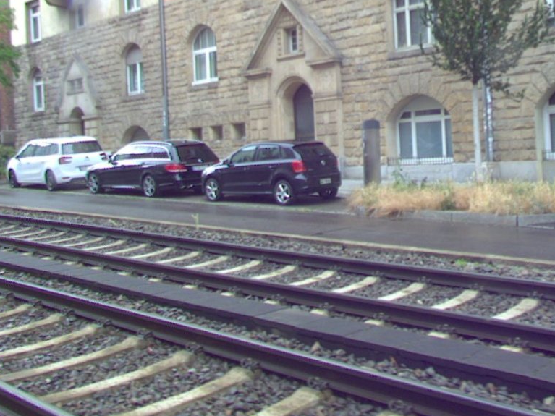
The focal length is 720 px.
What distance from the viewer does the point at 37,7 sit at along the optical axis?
34995 millimetres

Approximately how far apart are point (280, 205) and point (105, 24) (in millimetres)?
17091

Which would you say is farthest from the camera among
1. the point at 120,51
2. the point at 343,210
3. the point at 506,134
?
the point at 120,51

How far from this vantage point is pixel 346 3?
20.3m

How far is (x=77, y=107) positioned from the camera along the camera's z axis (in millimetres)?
32024

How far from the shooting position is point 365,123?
20.3 metres

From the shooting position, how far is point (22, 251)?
11.3 m

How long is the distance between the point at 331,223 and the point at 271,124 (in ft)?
32.6

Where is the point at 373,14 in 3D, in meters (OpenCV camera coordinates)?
(2.67, -5.27, 19.69)

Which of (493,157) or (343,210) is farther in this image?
(493,157)

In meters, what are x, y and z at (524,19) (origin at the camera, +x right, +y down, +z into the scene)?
(4.81, -3.55, 13.36)

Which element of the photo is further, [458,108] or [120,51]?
[120,51]

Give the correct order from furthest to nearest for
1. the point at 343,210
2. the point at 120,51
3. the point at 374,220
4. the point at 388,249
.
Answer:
the point at 120,51 → the point at 343,210 → the point at 374,220 → the point at 388,249

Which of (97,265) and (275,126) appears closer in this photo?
(97,265)

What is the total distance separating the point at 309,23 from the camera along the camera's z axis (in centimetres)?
2146

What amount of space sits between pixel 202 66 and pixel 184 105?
5.04ft

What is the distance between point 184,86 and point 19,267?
701 inches

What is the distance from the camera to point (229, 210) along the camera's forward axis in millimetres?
16864

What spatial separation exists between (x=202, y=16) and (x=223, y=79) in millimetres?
2537

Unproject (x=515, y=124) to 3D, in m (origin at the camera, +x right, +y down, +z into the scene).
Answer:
(5.72, -1.91, 16.73)

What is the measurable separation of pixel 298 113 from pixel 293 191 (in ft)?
25.1

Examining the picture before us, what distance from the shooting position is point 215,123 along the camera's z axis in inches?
996

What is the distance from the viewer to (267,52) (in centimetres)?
2296
